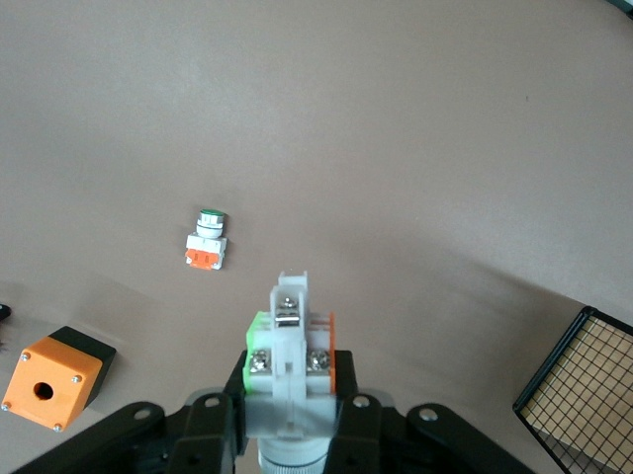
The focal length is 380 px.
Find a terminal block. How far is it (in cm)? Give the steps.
Position in the image: (289, 372)
Opposite edges: (242, 374), (334, 372)
Size in pixels = sqrt((334 - 242)^2 + (374 - 372)^2) = 92 px
Physical size ≈ 3.1 cm
Distance = focal length * physical size / size in pixels = 380 * 3.1 / 92 = 12.8 cm
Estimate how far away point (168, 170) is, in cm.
42.6
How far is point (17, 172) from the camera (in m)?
0.43
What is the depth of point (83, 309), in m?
0.46
